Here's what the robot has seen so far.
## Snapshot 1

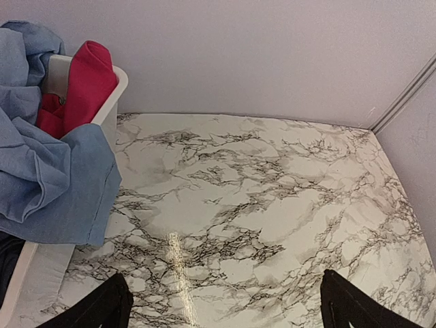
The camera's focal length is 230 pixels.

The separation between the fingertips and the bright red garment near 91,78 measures twenty-eight centimetres.
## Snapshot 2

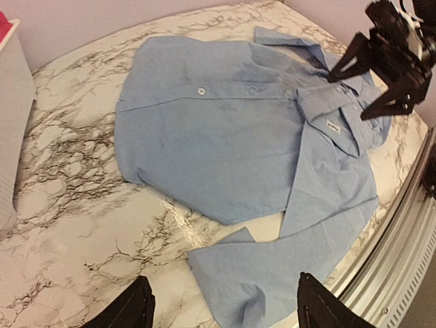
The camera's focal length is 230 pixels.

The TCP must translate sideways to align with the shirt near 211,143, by two centimetres left.
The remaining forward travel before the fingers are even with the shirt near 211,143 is twenty-seven centimetres.
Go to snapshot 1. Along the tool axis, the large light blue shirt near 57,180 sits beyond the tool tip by six centimetres.
